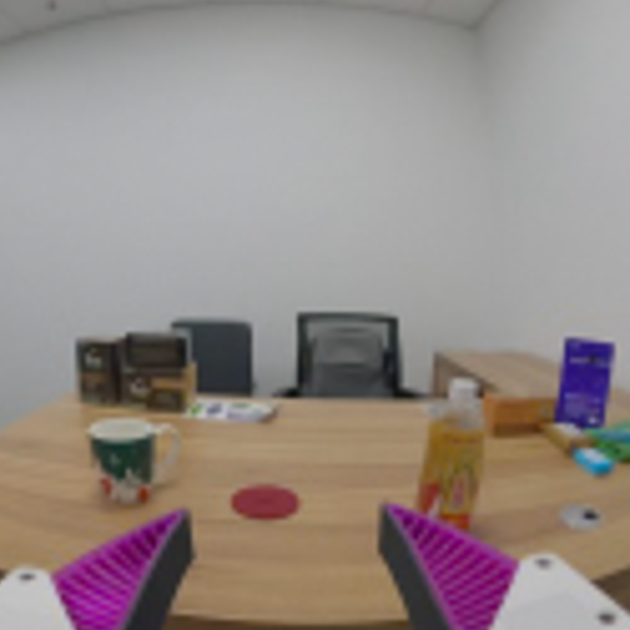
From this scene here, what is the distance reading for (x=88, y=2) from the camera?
1641 millimetres

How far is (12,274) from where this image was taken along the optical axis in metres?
1.936

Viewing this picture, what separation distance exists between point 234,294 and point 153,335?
1.154m

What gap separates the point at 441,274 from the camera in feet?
6.773

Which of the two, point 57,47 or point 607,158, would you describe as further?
point 57,47

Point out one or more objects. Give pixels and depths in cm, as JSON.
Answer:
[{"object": "purple box", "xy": [587, 380], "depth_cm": 79.0}, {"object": "wooden conference table", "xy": [330, 577], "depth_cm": 37.5}, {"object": "flat red coaster", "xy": [269, 506], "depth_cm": 51.5}, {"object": "small orange bottle", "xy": [451, 456], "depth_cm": 43.4}]

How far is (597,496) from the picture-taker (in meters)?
0.507

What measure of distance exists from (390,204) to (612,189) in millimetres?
1078

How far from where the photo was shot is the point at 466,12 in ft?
5.903

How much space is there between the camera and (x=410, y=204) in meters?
2.025

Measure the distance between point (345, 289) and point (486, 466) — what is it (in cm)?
144.4

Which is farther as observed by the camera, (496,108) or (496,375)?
(496,108)

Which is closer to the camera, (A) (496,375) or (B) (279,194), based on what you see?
(A) (496,375)

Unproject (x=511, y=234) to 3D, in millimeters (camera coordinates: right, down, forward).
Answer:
(931, -389, 1917)

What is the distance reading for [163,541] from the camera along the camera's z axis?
10.9 centimetres

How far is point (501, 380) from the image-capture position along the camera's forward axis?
1275 mm

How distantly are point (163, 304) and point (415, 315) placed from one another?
47.23 inches

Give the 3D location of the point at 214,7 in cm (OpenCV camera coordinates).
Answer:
(-50.4, -165.5, 187.4)
